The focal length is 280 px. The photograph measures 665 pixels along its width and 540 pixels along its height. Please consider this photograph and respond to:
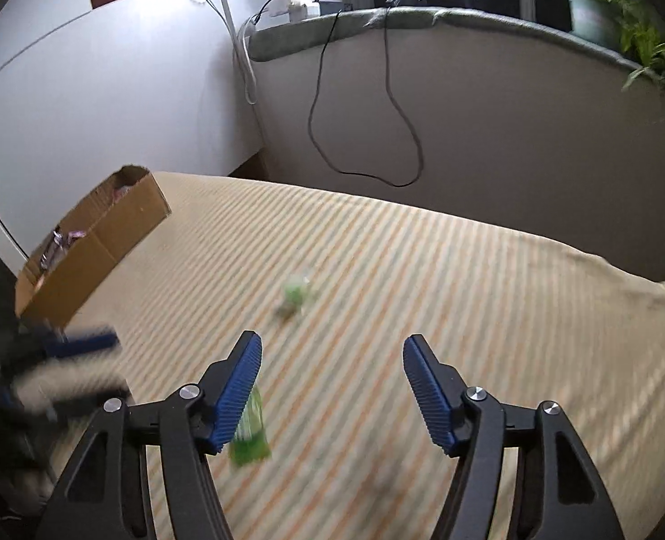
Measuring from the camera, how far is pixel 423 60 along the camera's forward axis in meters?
0.344

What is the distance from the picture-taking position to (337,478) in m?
0.115

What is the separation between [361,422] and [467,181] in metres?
0.497

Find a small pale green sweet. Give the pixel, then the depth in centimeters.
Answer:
(295,292), 19.1 centimeters

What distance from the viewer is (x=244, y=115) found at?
23.19 inches

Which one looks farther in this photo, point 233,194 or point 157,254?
point 233,194

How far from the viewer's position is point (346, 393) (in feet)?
0.483

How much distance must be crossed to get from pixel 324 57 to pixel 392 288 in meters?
0.475

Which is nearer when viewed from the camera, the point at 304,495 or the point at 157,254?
the point at 304,495

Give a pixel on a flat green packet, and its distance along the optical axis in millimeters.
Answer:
[250,438], 133 millimeters

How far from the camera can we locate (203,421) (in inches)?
2.46

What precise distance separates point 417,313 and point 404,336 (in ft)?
0.062

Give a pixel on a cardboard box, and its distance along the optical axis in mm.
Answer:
[98,248], 233 mm

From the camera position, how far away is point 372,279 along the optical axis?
19.6cm

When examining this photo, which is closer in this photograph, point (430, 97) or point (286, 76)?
point (430, 97)

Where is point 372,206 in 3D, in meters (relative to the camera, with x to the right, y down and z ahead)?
(0.036, -0.057, 0.246)

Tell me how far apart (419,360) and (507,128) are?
46.0 centimetres

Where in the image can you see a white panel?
(80, 108)

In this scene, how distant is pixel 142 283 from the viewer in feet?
0.773

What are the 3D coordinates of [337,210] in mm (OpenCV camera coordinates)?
(5, -54, 249)

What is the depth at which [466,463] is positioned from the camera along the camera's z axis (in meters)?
0.048
